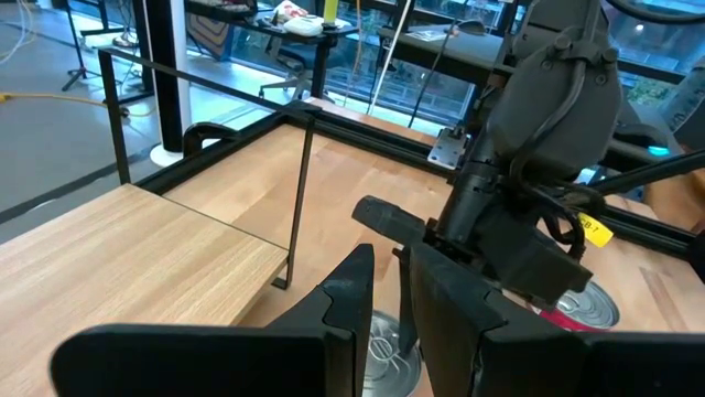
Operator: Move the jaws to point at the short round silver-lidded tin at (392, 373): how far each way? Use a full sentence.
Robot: In the plane normal to the approach direction, the tool must move to align with the short round silver-lidded tin at (392, 373) by 17 millimeters right and 156 millimeters down.
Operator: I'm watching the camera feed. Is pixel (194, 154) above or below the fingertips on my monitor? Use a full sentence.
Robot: In the image, pixel (194, 154) is above the fingertips.
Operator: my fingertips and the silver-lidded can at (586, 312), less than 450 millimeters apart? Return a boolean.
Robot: true
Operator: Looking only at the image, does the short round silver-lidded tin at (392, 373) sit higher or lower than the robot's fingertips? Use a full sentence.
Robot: The short round silver-lidded tin at (392, 373) is lower in the image.
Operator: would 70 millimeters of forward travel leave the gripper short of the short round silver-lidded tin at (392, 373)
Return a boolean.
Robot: true
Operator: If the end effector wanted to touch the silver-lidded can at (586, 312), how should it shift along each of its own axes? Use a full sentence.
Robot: Measured from the fingertips in the gripper frame, the silver-lidded can at (586, 312) lies 225 millimeters right, 174 millimeters down and 206 millimeters forward.
